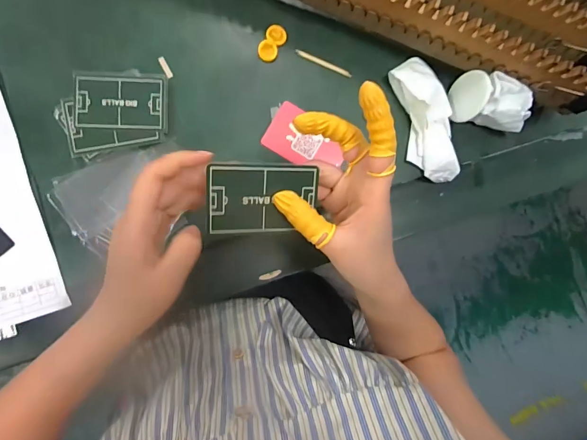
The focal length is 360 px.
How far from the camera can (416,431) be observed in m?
0.24

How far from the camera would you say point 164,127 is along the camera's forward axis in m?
0.36

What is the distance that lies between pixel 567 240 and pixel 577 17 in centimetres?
116.4

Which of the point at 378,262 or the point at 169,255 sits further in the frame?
the point at 378,262

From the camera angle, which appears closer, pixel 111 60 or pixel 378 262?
pixel 378 262

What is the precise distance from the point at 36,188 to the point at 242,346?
0.25 m

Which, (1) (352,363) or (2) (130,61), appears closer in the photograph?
(1) (352,363)

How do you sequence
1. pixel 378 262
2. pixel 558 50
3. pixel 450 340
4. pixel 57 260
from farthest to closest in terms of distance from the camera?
pixel 450 340 > pixel 558 50 > pixel 57 260 > pixel 378 262

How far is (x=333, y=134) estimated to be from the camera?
267mm

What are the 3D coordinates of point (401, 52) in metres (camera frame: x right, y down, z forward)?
(0.118, -0.182, 0.393)

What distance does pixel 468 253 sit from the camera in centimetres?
122.9

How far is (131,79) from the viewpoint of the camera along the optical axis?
1.180ft

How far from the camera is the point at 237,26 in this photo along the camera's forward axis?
1.227ft

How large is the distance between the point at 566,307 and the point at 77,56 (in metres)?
1.57

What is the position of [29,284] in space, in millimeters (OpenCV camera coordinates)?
(-252, 62, 343)

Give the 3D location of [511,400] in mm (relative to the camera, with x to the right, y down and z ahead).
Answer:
(731, 602, 1205)

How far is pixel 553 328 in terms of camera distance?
1268mm

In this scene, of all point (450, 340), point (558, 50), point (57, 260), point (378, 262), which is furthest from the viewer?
point (450, 340)

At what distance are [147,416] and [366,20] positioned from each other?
41.8cm

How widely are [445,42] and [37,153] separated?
415mm

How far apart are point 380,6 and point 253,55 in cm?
13.3

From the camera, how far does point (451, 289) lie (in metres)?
1.23

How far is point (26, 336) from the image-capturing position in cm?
34.7
